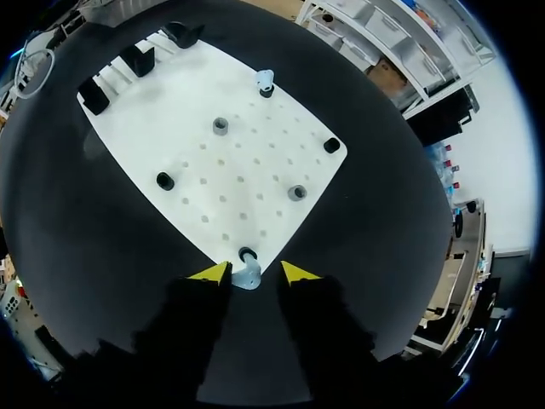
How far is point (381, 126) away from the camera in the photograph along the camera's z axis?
0.644 ft

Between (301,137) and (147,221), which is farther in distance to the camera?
(301,137)

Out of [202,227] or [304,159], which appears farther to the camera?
[304,159]

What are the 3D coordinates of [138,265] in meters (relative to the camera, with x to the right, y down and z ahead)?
(-0.101, 0.055, 0.115)

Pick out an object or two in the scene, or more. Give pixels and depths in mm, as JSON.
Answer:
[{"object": "pale blue earbud", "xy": [249, 274], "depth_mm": 99}, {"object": "black peg", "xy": [248, 254], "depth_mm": 123}, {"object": "white board", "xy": [214, 163], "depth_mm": 133}]

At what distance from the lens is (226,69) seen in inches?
5.79

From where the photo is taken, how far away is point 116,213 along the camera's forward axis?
115mm

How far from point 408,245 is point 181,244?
10.86 inches

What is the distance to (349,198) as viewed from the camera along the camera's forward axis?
0.542ft

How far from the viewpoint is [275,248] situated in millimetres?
137

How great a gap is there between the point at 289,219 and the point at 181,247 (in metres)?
0.09

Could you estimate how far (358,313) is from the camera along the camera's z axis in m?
0.15

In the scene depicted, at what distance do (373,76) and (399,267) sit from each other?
5.310ft

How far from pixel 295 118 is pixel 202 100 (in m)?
0.09

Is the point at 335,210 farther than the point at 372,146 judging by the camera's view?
No

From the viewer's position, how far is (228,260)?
12.6 centimetres

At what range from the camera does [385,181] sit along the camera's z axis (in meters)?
0.18

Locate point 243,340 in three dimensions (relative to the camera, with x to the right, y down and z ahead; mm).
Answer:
(-17, 128, 125)
